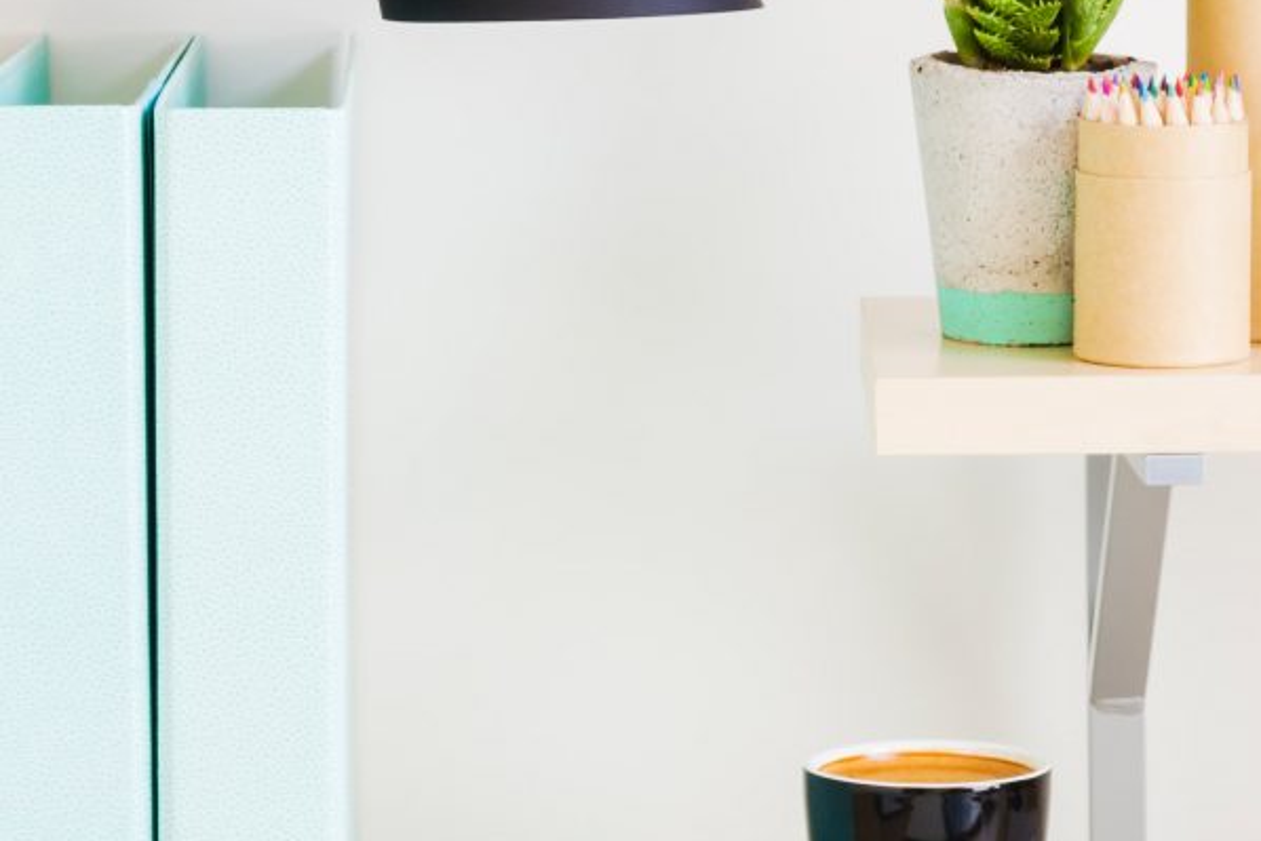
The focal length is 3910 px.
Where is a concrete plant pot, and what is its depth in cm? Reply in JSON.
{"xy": [1000, 197], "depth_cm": 119.7}
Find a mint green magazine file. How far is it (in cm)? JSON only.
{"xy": [258, 587], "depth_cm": 121.2}
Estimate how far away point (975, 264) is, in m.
1.211
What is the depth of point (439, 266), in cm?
136.8
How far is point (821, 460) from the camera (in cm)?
138.2
